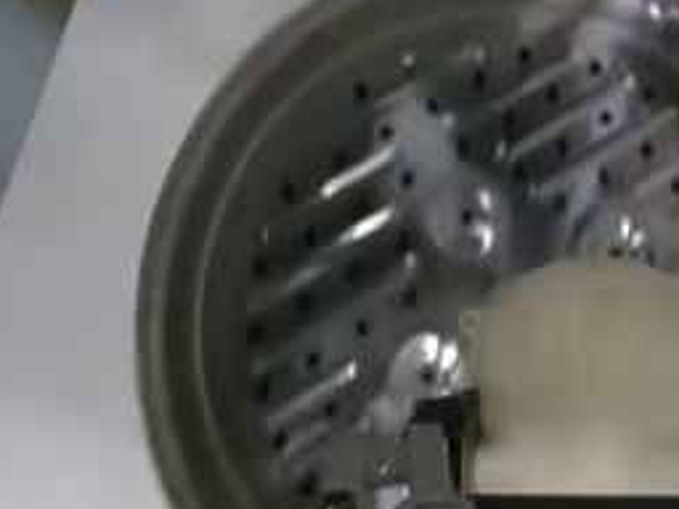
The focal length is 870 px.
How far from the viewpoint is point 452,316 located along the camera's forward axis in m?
0.39

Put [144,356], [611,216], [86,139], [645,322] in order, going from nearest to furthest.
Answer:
[645,322] → [144,356] → [611,216] → [86,139]

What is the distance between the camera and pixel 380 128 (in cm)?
39.7

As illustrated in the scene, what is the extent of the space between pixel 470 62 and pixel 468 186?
59 mm

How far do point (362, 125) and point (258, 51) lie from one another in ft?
0.26

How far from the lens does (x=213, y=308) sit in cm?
39.1

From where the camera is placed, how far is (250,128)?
1.260ft

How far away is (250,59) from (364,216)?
9.4 centimetres

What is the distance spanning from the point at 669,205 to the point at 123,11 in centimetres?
35.9

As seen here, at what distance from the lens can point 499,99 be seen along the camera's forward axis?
15.56 inches

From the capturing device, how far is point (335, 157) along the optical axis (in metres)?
0.40

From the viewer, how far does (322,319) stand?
0.39m

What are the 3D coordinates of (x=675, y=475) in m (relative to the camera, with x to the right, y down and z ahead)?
(0.085, 0.057, 0.212)

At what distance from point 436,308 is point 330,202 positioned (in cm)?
6.6

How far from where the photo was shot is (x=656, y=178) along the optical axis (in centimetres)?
38.9

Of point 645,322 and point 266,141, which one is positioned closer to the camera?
point 645,322

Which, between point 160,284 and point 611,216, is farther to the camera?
point 611,216

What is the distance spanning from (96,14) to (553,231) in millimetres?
331

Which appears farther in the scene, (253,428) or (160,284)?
(253,428)

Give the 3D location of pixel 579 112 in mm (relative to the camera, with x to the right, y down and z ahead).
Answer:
(112, -66, 392)

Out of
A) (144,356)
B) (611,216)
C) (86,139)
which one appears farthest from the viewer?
(86,139)

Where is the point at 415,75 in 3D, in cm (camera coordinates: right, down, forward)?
(3.5, -8.2, 39.8)

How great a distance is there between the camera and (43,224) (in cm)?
56.2
